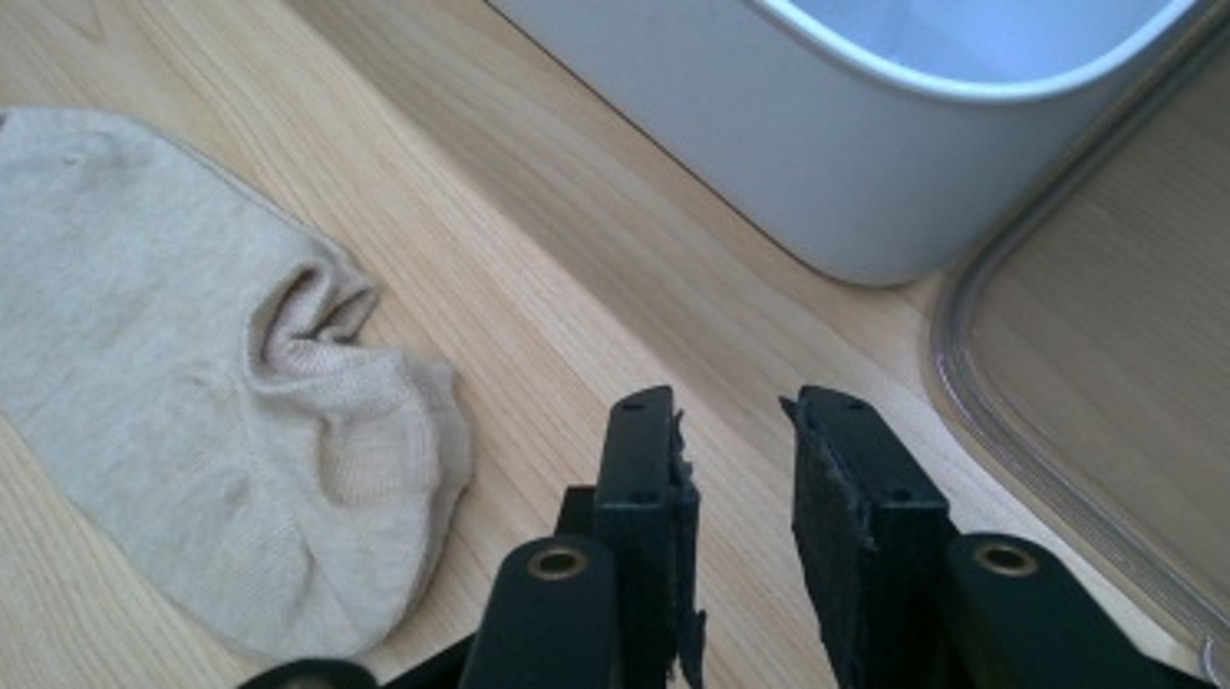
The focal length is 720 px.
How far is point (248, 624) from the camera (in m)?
0.17
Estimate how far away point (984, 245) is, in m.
0.19
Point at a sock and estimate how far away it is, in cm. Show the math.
Pixel: (189, 380)
Edge pixels: (65, 494), (322, 238)
Apparent size = sqrt((322 - 65)^2 + (494 - 238)^2) = 363 px
True size: about 9.0 cm
Distance from the camera = focal length * true size / apparent size = 720 * 9.0 / 363 = 17.9 cm
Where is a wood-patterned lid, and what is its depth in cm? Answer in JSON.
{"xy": [1195, 331], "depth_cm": 18.3}
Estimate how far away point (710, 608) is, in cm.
16.6
